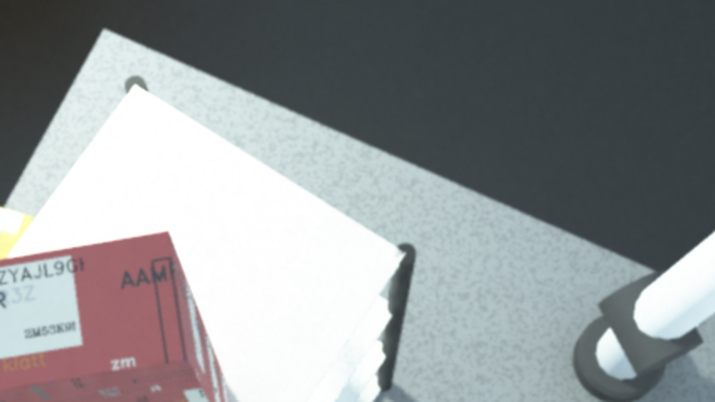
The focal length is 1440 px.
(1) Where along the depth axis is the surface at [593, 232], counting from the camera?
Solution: about 2.22 m
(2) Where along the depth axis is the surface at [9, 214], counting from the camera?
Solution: about 1.19 m
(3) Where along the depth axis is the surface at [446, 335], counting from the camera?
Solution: about 1.33 m
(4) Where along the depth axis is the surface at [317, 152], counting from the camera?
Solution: about 1.39 m
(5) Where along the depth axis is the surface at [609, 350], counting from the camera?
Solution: about 1.24 m
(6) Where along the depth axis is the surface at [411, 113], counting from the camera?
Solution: about 2.28 m
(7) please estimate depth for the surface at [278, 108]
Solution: about 1.40 m
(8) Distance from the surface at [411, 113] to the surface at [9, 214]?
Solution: about 1.16 m
